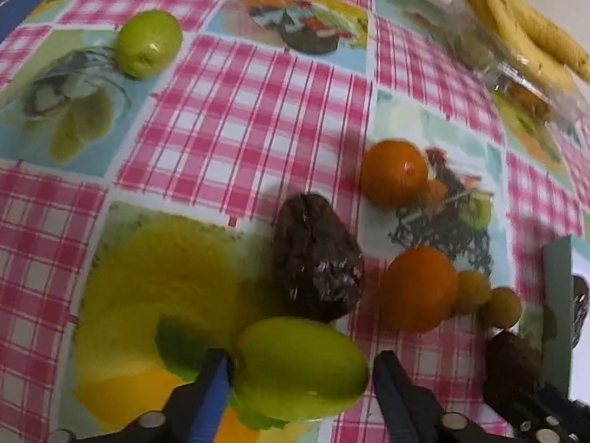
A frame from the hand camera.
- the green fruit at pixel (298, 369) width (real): 0.046 metres
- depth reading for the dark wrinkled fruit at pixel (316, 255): 0.125 metres
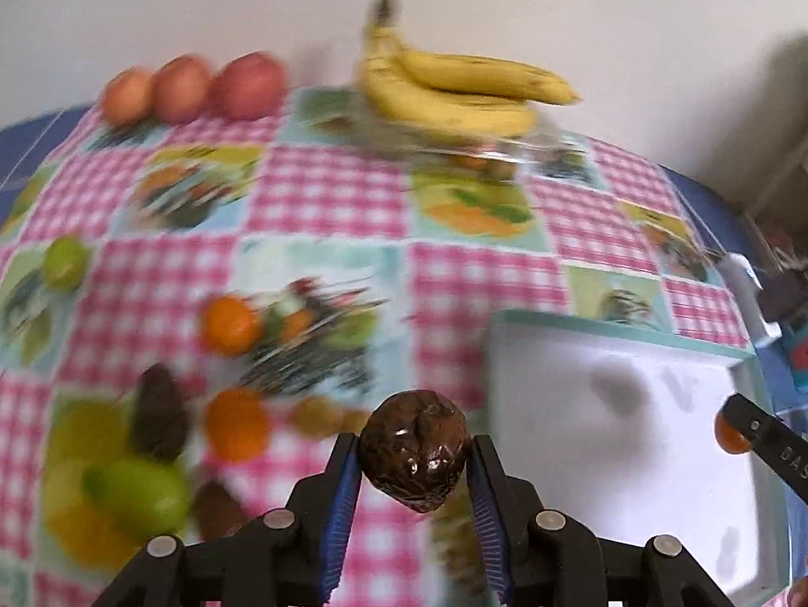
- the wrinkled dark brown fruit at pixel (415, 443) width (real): 0.030 metres
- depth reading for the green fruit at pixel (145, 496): 0.151 metres
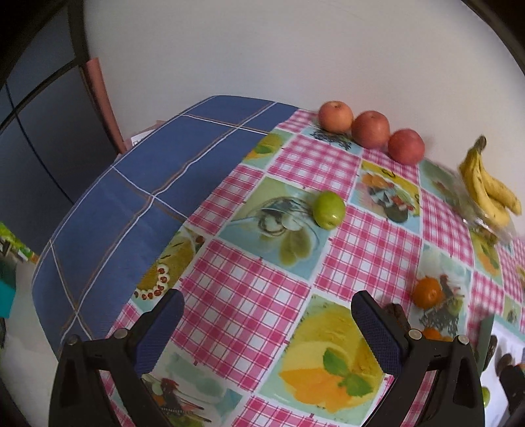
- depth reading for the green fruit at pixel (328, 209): 0.214 metres
